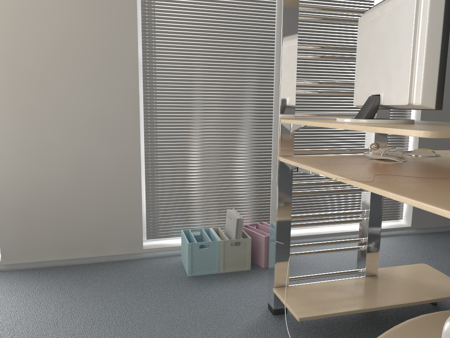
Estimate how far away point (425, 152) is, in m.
1.725
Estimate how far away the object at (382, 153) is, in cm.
157.7
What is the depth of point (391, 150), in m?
1.657
